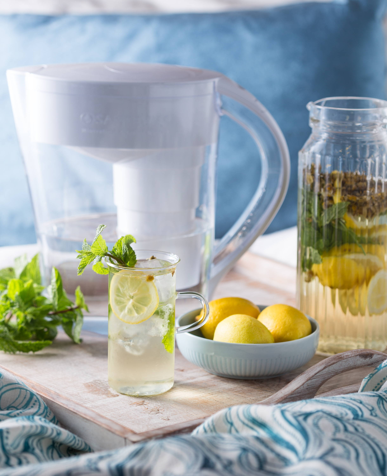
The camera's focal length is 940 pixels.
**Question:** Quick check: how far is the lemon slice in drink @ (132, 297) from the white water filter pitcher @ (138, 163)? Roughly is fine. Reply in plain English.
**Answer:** Roughly 7 inches.

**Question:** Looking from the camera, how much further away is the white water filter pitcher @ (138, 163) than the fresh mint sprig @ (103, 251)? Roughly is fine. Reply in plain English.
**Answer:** It's 5 inches farther away.

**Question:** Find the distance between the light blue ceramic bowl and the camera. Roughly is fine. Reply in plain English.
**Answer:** Somewhere near 31 inches.

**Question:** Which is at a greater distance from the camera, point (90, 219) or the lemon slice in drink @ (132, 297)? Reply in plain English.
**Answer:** point (90, 219)

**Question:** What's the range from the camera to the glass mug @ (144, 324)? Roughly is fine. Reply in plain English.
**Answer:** Its depth is about 30 inches.

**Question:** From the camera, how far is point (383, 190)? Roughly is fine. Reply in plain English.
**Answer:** I'd say 34 inches.

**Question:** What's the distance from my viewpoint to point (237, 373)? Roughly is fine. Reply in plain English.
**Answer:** 32 inches from the camera.

